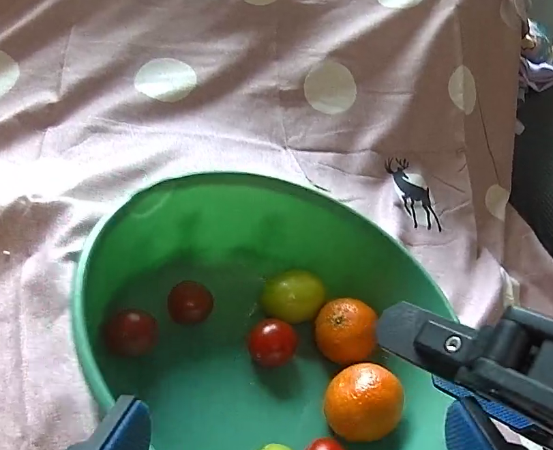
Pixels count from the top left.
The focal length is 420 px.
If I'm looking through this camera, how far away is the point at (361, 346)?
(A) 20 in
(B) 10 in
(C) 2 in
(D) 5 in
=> B
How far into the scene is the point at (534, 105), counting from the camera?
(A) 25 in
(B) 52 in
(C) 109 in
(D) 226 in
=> A
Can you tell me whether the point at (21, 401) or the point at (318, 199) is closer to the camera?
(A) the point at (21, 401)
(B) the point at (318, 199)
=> A
